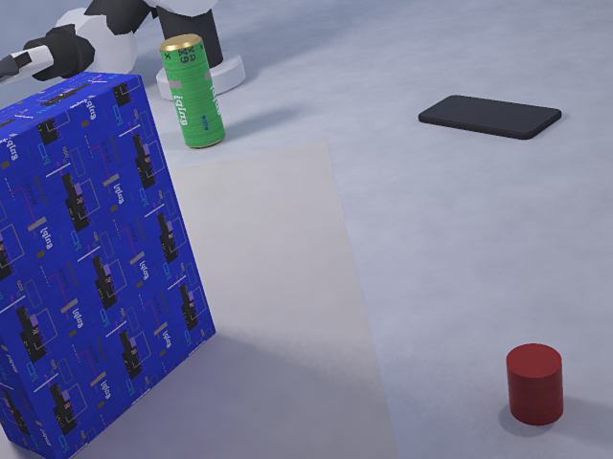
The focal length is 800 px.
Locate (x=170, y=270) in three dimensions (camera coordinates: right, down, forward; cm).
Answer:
(-10.1, 3.0, 59.2)

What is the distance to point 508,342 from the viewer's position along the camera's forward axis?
567 mm

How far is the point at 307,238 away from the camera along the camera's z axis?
754 millimetres

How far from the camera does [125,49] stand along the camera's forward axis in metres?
1.231

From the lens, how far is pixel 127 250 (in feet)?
1.825

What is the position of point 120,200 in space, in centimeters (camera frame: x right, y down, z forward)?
(-12.6, -2.0, 54.4)

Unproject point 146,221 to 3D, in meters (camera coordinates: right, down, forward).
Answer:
(-0.113, -0.006, 0.566)

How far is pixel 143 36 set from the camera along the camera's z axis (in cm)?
161.0

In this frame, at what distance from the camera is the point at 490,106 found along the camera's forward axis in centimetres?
93.4

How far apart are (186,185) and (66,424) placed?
0.419m

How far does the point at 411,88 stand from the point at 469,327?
53.9 cm

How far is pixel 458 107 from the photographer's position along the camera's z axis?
37.41 inches

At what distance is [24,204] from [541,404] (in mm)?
336

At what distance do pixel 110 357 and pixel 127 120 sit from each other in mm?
165

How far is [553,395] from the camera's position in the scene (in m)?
0.482

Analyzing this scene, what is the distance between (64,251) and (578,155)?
1.718 ft

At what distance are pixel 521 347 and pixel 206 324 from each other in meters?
0.252

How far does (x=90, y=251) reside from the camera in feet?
1.741
